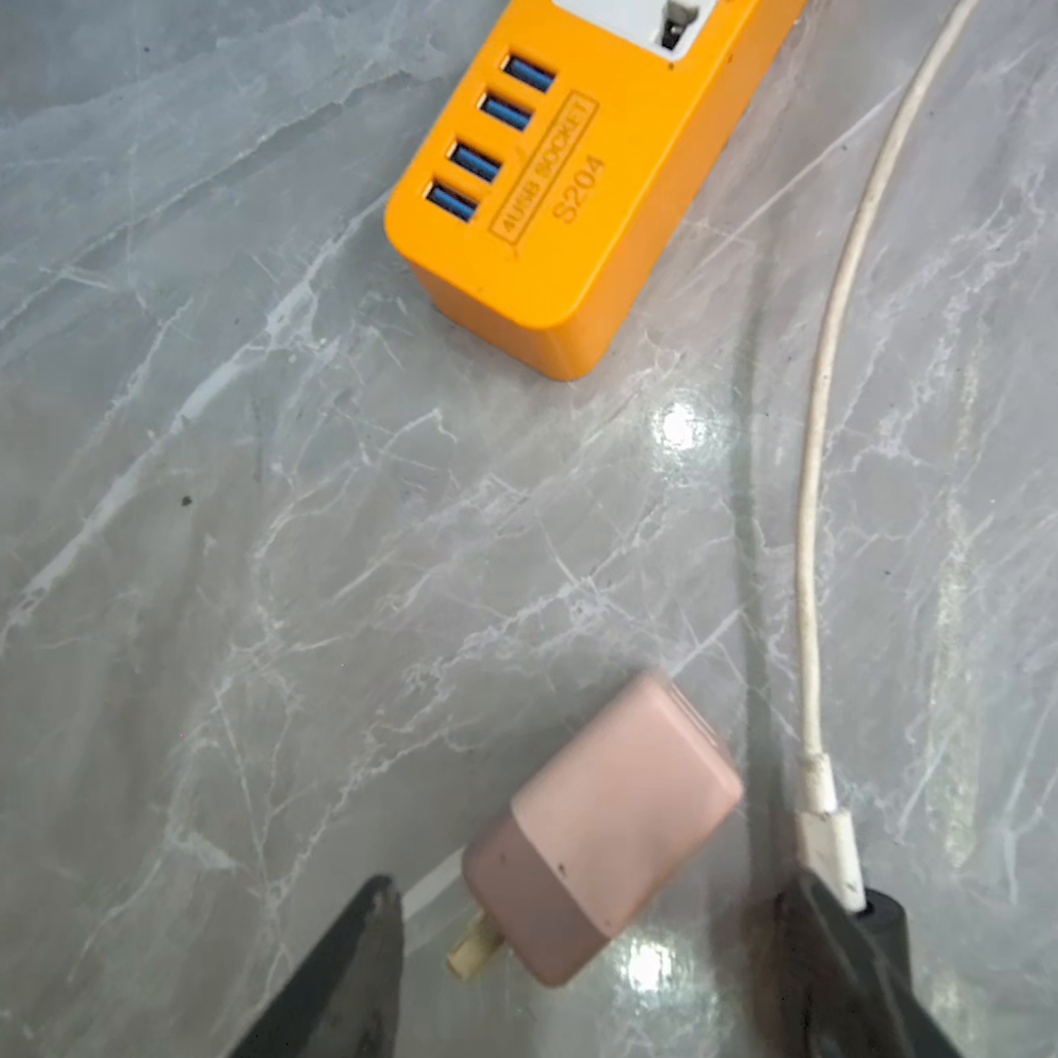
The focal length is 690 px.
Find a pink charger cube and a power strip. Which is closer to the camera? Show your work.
Pink charger cube: at (630, 799), depth ≈ 11.4 cm
Power strip: at (556, 173), depth ≈ 13.9 cm
Depths: 11.4 < 13.9
Closer: pink charger cube
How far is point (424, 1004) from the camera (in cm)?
7.5
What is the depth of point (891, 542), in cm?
15.2
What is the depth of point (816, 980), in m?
0.077
